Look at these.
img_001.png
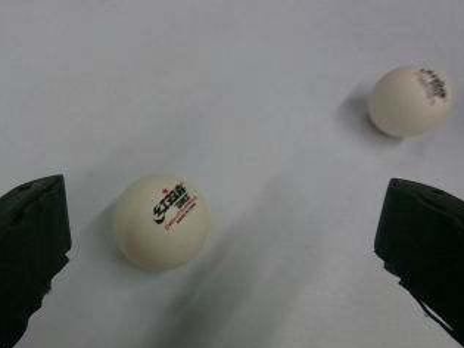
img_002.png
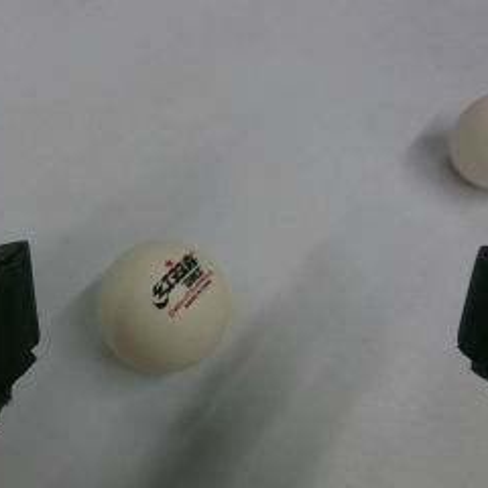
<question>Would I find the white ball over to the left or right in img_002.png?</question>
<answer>left</answer>
